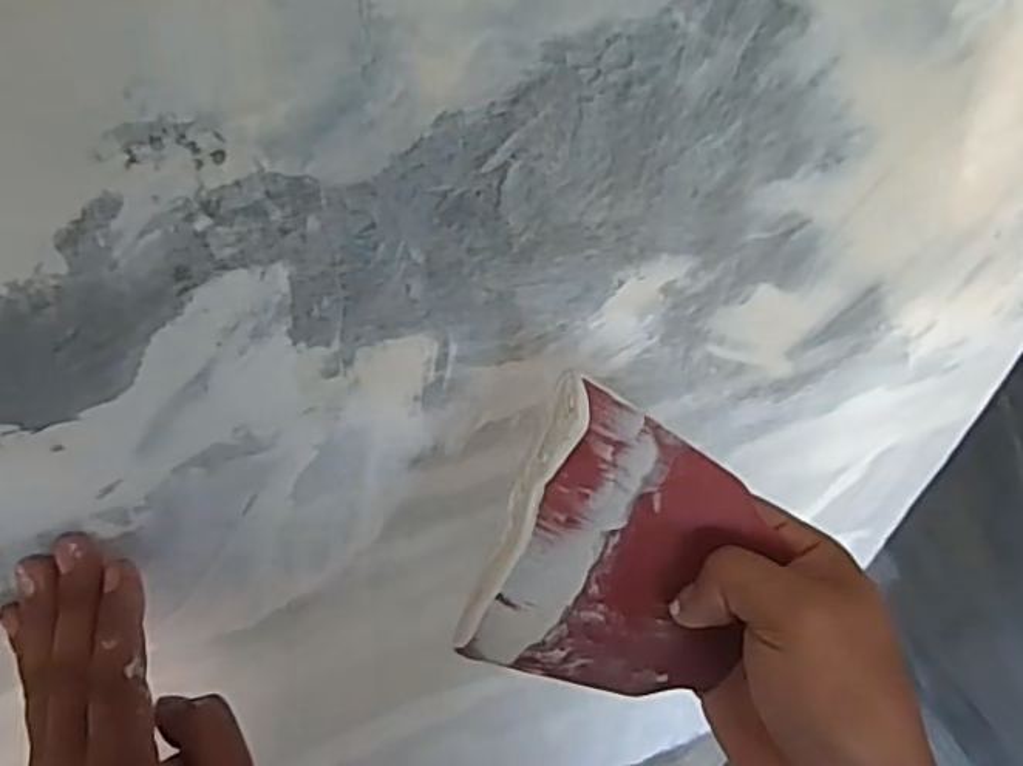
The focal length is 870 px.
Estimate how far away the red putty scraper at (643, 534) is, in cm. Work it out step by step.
Opposite edges: (593, 379), (468, 659)
Actual size: about 11.9 cm
Size in pixels = sqrt((593 - 468)^2 + (659 - 379)^2) = 307 px
Depth = focal length * actual size / size in pixels = 870 * 11.9 / 307 = 33.7 cm
